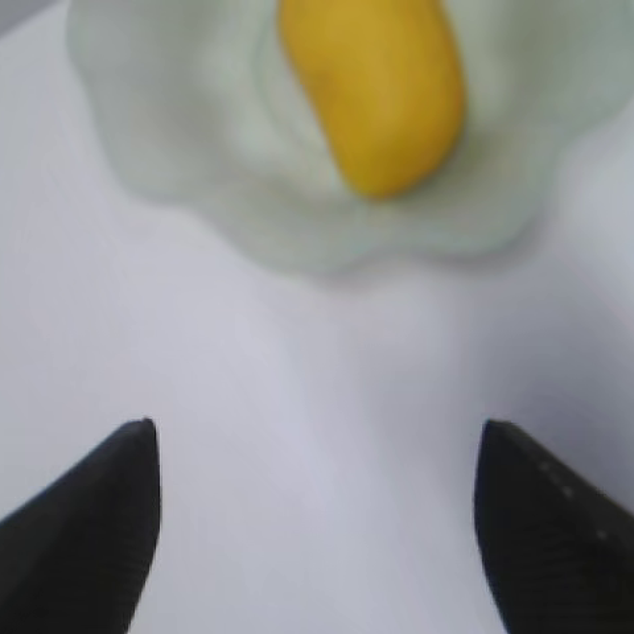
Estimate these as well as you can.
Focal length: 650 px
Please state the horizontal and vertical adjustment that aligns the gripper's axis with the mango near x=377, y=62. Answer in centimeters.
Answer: 2 centimeters to the right, 7 centimeters up
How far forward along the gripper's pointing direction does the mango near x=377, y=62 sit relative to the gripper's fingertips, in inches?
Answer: about 6 inches
